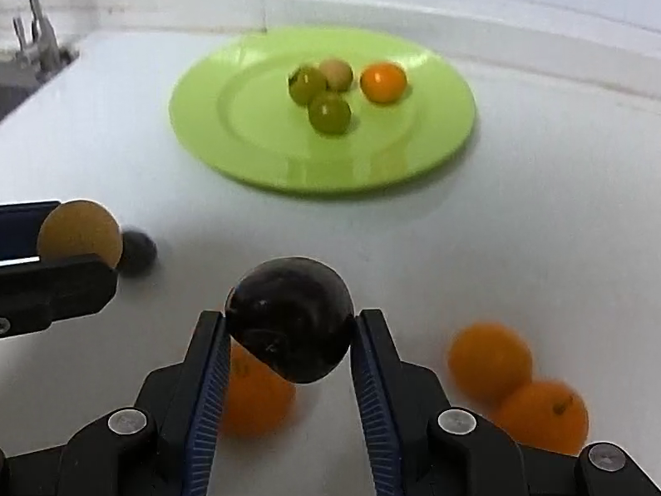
Operator: which direction does the curved faucet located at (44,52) need to be dragged to reach the dark fruit located at (289,311), right or left?
A) right B) left
Robot: A
Operator: From the camera's viewpoint, does the dark fruit located at (289,311) sit closer or farther than the smooth green fruit located at (331,116)?
A) farther B) closer
Robot: B
Operator: To end up at the dark fruit located at (289,311), does the lime-green plate located at (234,116) have to move farther from the camera or closer to it?
A) farther B) closer
Robot: B
Operator: right or left: where does the curved faucet have to go to get to the smooth green fruit located at (331,116)?
A) right B) left
Robot: A
Operator: Is the measured width of the dark fruit located at (289,311) above 0.04 m?
A) No B) Yes
Robot: A
Operator: To bring the curved faucet to the lime-green plate located at (234,116), should the robot move it toward the left or the right side of the image?
A) left B) right
Robot: B
